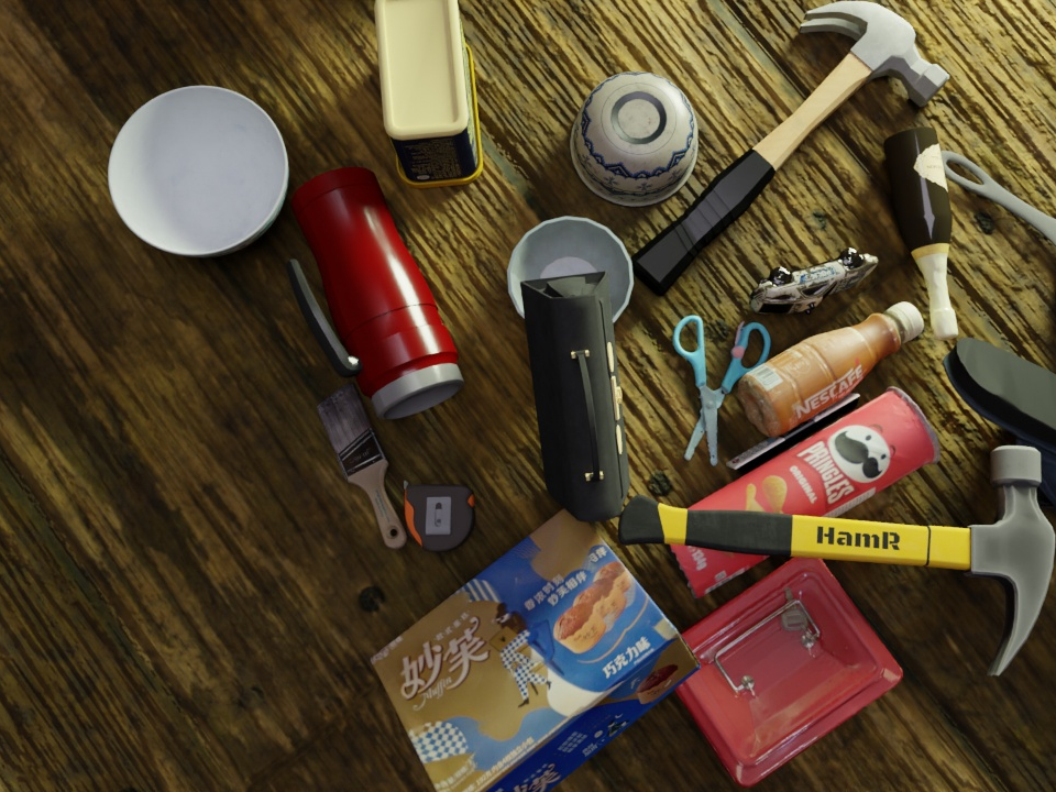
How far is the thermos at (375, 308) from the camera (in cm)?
83.3
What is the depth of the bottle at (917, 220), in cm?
87.7
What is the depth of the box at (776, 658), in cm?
80.6
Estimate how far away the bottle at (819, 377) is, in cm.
85.3
